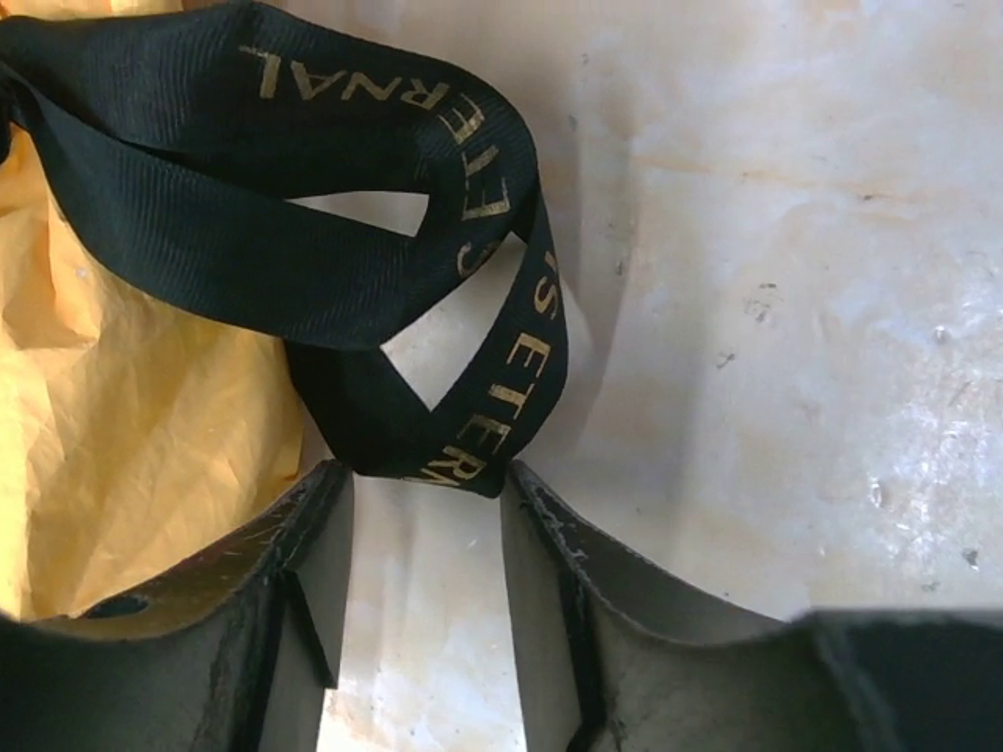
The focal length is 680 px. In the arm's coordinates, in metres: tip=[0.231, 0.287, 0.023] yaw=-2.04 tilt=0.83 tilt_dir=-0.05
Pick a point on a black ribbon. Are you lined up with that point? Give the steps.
Black ribbon: pixel (221, 110)
Going straight down, the gripper lands at: (422, 473)
Error right in the picture ~ -0.014 m
Error up in the picture ~ 0.067 m
Picture right, in the arm's axes = (cos(yaw), sin(yaw)) = (cos(-2.04), sin(-2.04)) = (-0.452, -0.892)
Picture up, in the arm's axes = (-sin(yaw), cos(yaw)) = (0.892, -0.452)
Move = error right * picture right + error up * picture up = -0.014 * (-0.452, -0.892) + 0.067 * (0.892, -0.452) = (0.066, -0.018) m
New position = tip + move = (0.231, 0.287) + (0.066, -0.018) = (0.297, 0.269) m
Distance to move = sqrt(0.066**2 + (-0.018)**2) = 0.068 m
Lined up (within 0.02 m)? 0.068 >= 0.02, so no
